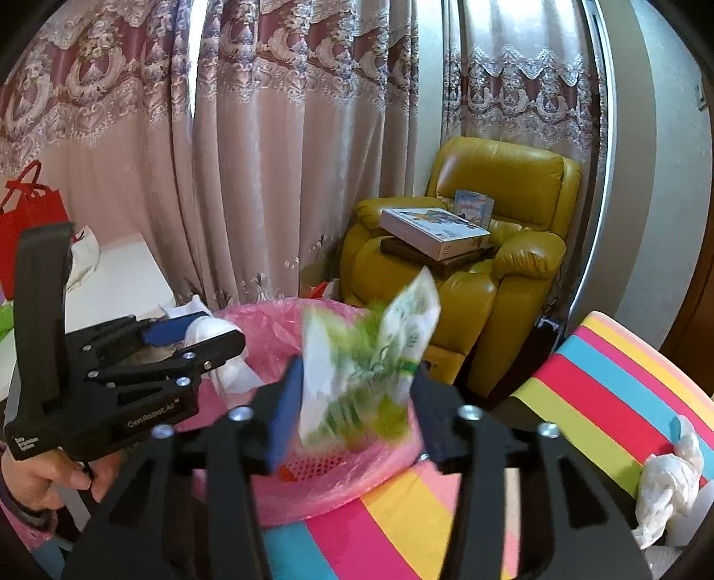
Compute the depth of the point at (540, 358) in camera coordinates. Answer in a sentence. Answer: The picture puts the point at (540, 358) at a depth of 125.3 centimeters.
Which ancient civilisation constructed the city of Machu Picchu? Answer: Machu Picchu was constructed by the Inca civilisation.
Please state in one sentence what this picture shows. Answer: The picture shows a handheld black gripper and a blurred green-and-white wrapper near a pink plastic-lined container, in a room with patterned curtains and a yellowish recliner.
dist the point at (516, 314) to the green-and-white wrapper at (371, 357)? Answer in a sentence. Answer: The straight-line distance between the point at (516, 314) and the green-and-white wrapper at (371, 357) is 81.9 centimeters.
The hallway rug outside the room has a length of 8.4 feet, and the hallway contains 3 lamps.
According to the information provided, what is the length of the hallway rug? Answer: The hallway rug is 8.4 feet long.
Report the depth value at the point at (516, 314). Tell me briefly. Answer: The point at (516, 314) sits 76.6 centimeters from the camera.
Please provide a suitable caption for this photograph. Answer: A green-and-white wrapper near a pink-lined container in a curtained room.
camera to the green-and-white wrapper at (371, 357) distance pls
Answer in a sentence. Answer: The green-and-white wrapper at (371, 357) has a depth from the camera of 12.0 centimeters.
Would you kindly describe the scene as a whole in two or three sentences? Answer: The scene is an indoor room with ornate pinkish curtains and a mustard-coloured recliner on which boxes have been placed. In the foreground, the dark jaws of a gripper appear near a blurred green-and-white wrapper and a container lined with pink plastic, beside a surface with colourful stripes. A hand holding another black gripper device is visible on the left.
